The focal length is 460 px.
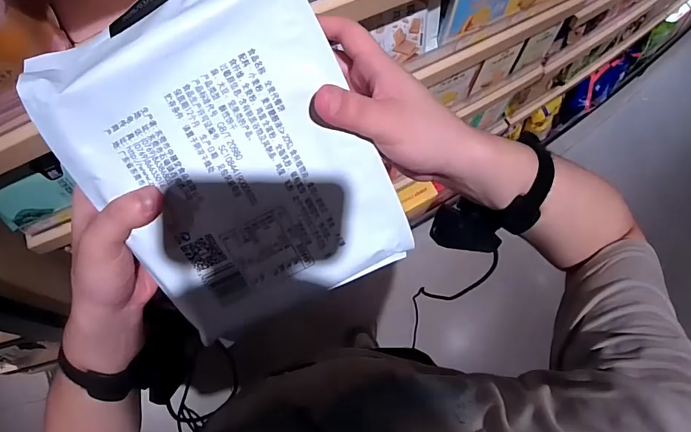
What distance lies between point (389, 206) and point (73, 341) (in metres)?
0.256

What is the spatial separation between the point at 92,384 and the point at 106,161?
206mm

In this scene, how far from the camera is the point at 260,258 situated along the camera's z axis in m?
0.297

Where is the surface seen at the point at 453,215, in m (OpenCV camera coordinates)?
(0.093, 0.003, 0.383)

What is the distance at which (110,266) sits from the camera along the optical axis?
25.9 centimetres

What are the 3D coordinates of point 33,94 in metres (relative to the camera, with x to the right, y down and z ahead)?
(-0.180, -0.065, 0.211)

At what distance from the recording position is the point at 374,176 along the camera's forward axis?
29.6 cm

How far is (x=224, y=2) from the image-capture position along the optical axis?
0.216 m

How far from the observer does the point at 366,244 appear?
317 mm

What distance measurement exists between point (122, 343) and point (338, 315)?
3.567ft

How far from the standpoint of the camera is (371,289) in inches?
58.24

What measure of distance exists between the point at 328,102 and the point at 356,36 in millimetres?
80

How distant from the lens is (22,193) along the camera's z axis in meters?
0.531

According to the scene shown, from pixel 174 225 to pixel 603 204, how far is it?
338 mm

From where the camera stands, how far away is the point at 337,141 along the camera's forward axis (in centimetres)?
27.9

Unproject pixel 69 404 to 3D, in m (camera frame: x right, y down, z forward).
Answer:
(-0.225, 0.182, 0.323)

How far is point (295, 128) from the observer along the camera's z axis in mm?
266
